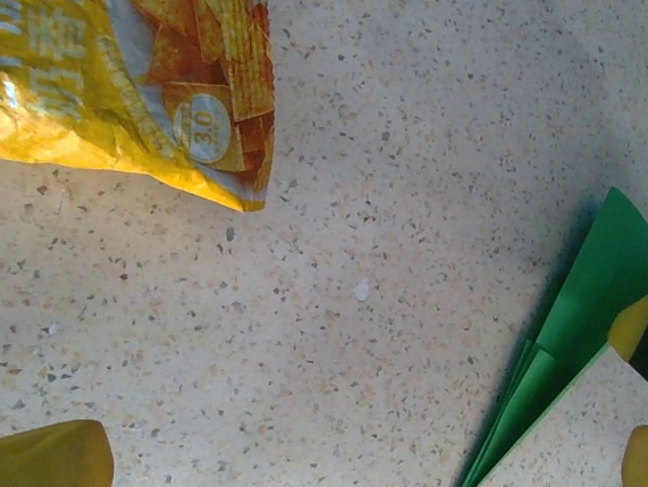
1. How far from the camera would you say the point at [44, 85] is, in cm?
The depth is 13.5 centimetres.
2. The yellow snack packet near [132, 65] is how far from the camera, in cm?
That's 14.5 centimetres.
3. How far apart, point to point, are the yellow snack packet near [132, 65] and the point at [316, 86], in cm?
9.2 centimetres
